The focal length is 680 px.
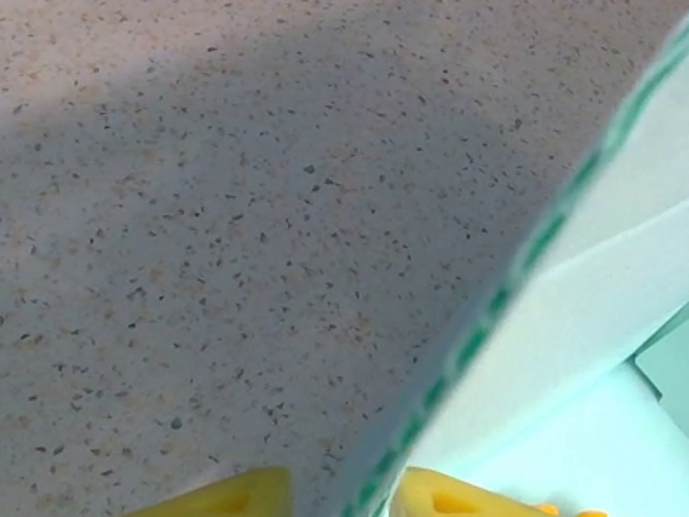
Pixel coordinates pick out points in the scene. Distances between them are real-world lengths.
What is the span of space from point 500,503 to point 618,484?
16.3 cm

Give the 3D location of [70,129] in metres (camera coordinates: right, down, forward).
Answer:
(-0.097, -0.046, 0.237)

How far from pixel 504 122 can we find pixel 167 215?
16.1 cm

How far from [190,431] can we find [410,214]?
0.388 ft

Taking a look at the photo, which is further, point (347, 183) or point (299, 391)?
point (347, 183)

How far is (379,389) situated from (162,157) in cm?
11.3

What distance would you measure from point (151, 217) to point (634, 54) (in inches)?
11.18

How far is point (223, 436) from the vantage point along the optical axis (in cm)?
19.6

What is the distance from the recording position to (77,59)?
10.04 inches

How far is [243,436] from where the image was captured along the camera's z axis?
19.7 cm

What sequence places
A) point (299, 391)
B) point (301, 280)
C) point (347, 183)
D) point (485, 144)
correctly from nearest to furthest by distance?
point (299, 391) → point (301, 280) → point (347, 183) → point (485, 144)

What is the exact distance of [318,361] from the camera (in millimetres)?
217

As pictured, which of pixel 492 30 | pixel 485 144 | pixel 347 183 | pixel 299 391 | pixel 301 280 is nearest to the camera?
pixel 299 391

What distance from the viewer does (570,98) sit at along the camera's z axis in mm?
333

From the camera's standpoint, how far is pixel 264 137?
0.26m

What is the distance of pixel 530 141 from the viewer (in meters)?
0.31

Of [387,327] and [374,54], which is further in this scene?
[374,54]

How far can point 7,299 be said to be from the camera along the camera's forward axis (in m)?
0.20

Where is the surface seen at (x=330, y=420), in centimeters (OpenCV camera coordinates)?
(-0.4, 5.0, 20.8)

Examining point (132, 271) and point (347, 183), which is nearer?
point (132, 271)

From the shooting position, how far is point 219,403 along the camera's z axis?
0.658ft

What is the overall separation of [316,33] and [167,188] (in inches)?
4.46

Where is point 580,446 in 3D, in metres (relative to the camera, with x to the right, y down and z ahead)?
(0.078, 0.062, 0.223)
